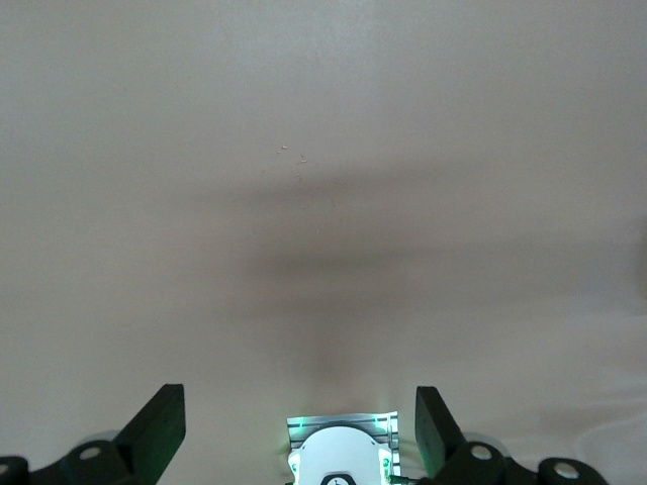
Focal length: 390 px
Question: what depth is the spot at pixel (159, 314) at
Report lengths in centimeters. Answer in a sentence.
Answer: The spot at pixel (159, 314) has a depth from the camera of 61.0 cm.

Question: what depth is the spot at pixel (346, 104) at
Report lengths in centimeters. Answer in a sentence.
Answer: The spot at pixel (346, 104) has a depth from the camera of 49.2 cm.

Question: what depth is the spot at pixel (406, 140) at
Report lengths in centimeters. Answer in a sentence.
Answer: The spot at pixel (406, 140) has a depth from the camera of 50.9 cm.

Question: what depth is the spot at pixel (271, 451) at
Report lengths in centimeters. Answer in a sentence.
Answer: The spot at pixel (271, 451) has a depth from the camera of 72.4 cm.

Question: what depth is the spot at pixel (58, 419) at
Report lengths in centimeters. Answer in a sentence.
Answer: The spot at pixel (58, 419) has a depth from the camera of 69.3 cm.

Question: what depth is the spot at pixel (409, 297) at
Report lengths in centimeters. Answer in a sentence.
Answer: The spot at pixel (409, 297) has a depth from the camera of 59.7 cm.

